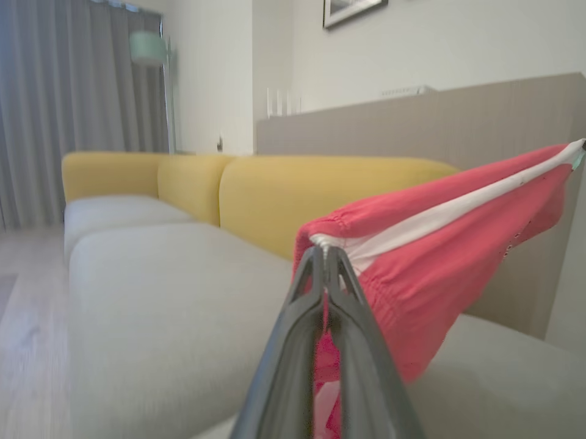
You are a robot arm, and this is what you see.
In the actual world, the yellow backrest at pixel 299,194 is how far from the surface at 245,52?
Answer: Around 126 centimetres
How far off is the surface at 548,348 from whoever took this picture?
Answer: Around 47 centimetres
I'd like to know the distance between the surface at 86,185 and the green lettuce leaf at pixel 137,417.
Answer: Green lettuce leaf not visible
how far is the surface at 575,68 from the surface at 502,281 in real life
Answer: Around 68 centimetres
